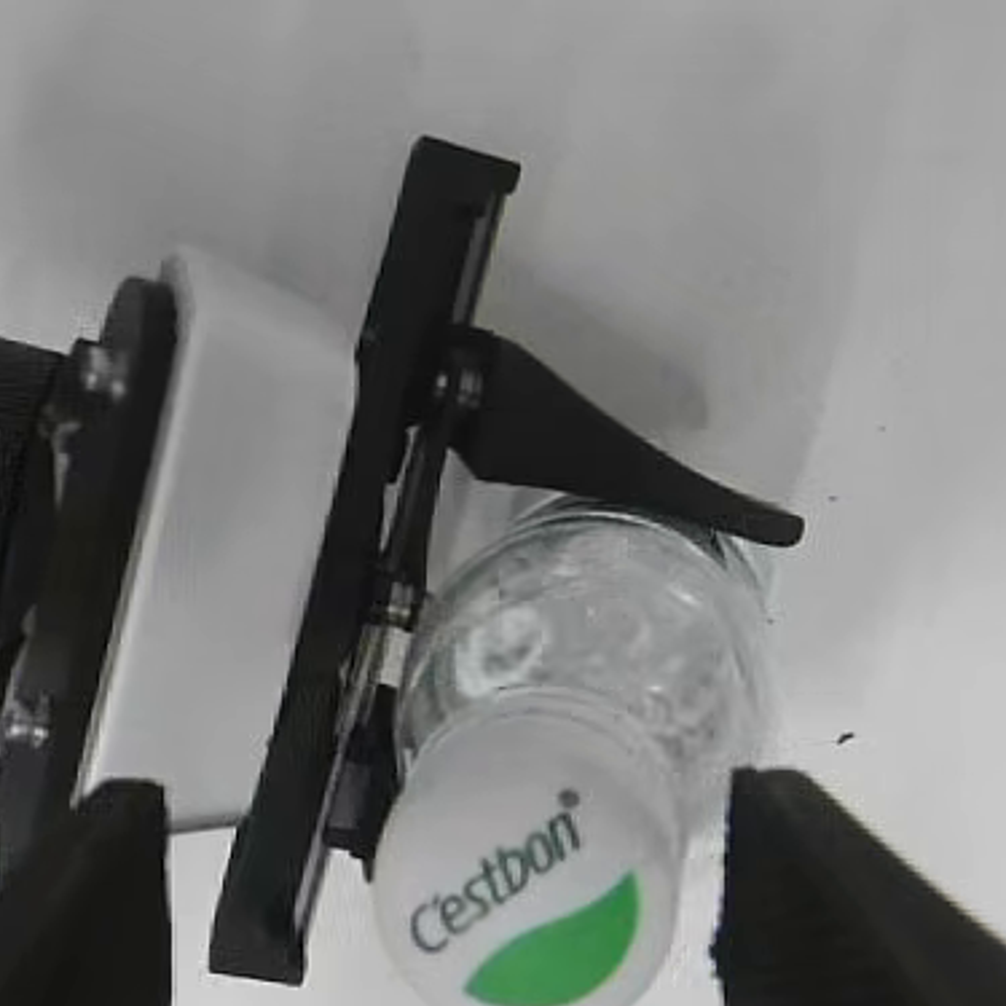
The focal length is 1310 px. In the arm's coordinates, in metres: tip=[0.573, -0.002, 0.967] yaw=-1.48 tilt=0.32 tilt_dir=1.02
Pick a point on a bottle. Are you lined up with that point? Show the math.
Bottle: at (578, 704)
Spot straight below the gripper: (472, 831)
Error right in the picture ≈ 0.008 m
Error up in the picture ≈ 0.009 m
Picture right, in the arm's axes = (cos(yaw), sin(yaw)) = (cos(-1.48), sin(-1.48)) = (0.091, -0.996)
Picture up, in the arm's axes = (-sin(yaw), cos(yaw)) = (0.996, 0.091)
Move = error right × picture right + error up × picture up = 0.008 × (0.091, -0.996) + 0.009 × (0.996, 0.091) = (0.010, -0.007) m
New position = tip + move = (0.573, -0.002) + (0.010, -0.007) = (0.583, -0.009) m
Distance to move = √(0.010² + (-0.007)²) = 0.012 m
Lined up (within 0.02 m)? 0.012 < 0.02, so yes
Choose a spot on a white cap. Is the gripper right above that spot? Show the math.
White cap: at (529, 846)
Spot straight below the gripper: (472, 831)
Error right in the picture ≈ 0.006 m
Error up in the picture ≈ -0.001 m
Picture right, in the arm's axes = (cos(yaw), sin(yaw)) = (cos(-1.48), sin(-1.48)) = (0.091, -0.996)
Picture up, in the arm's axes = (-sin(yaw), cos(yaw)) = (0.996, 0.091)
Move = error right × picture right + error up × picture up = 0.006 × (0.091, -0.996) + (-0.001) × (0.996, 0.091) = (0.000, -0.006) m
New position = tip + move = (0.573, -0.002) + (0.000, -0.006) = (0.573, -0.008) m
Distance to move = √(0.000² + (-0.006)²) = 0.006 m
Lined up (within 0.02 m)? 0.006 < 0.02, so yes
